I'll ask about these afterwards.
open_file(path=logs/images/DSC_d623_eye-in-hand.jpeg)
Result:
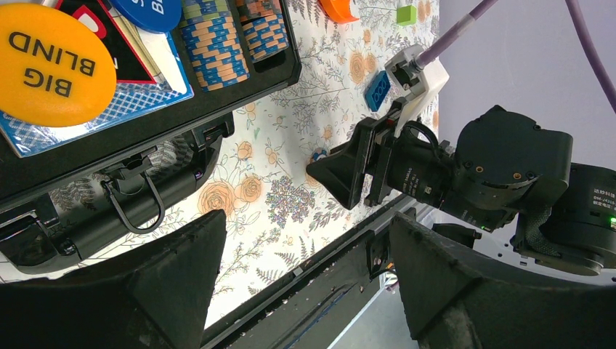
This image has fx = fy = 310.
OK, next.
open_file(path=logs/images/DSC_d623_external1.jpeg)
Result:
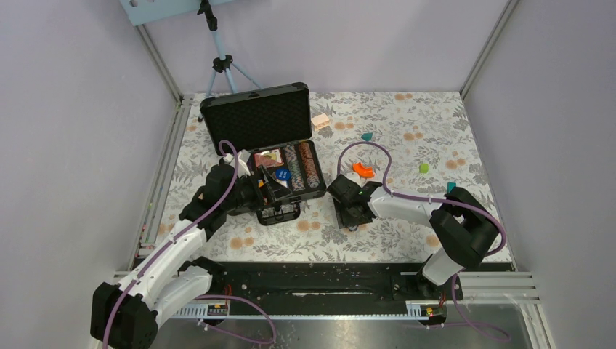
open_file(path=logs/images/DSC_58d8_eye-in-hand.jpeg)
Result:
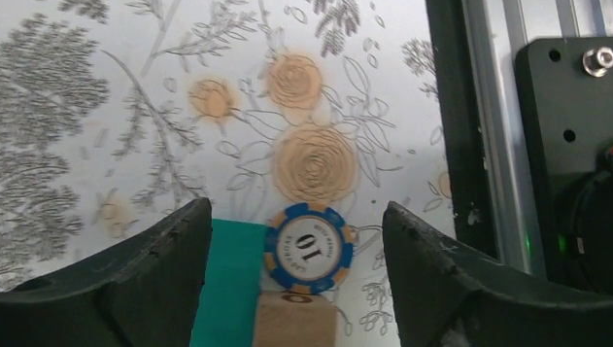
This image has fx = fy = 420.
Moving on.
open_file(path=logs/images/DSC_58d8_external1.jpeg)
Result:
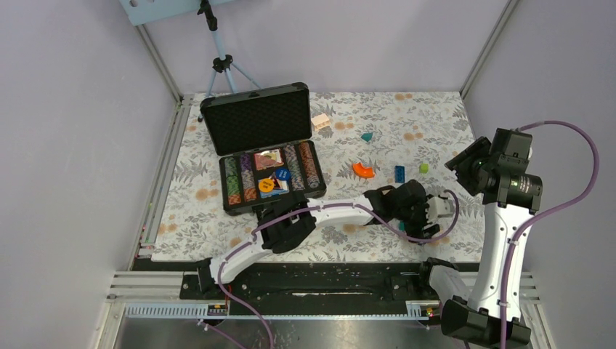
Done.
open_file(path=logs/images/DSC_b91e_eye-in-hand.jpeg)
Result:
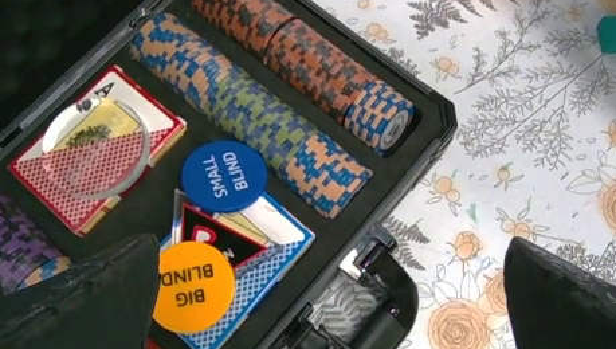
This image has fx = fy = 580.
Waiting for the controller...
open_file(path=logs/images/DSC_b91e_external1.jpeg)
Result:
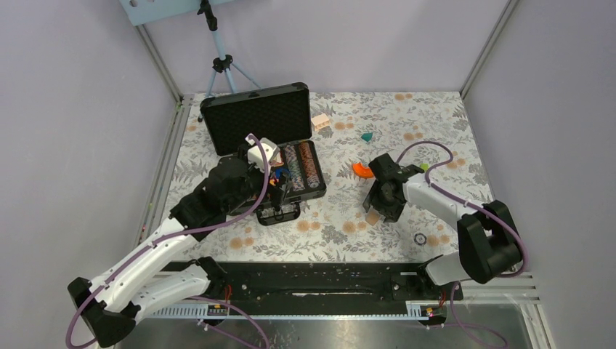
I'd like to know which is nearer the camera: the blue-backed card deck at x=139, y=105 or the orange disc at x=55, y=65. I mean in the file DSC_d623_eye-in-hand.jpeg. orange disc
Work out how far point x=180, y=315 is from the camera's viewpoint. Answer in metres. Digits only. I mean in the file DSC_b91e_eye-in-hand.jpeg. 0.307
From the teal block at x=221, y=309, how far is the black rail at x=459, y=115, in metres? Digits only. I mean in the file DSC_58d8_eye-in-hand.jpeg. 0.143
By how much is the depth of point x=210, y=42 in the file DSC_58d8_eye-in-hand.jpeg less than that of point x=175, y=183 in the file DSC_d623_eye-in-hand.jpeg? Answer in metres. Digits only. 0.036
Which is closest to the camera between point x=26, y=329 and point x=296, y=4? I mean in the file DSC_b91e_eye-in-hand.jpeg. point x=26, y=329
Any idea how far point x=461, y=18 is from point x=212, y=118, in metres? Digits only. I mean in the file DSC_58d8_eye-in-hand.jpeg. 0.137
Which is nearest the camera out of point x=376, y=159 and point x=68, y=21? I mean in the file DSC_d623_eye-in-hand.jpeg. point x=68, y=21
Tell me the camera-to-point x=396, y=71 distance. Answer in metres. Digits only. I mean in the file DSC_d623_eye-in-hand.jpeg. 0.264
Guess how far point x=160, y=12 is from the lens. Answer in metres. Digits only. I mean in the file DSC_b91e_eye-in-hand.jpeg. 0.388
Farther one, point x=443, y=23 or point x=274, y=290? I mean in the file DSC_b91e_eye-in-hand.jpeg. point x=443, y=23
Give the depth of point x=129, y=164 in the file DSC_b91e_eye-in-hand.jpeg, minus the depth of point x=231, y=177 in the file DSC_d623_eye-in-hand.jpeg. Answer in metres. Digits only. 0.052
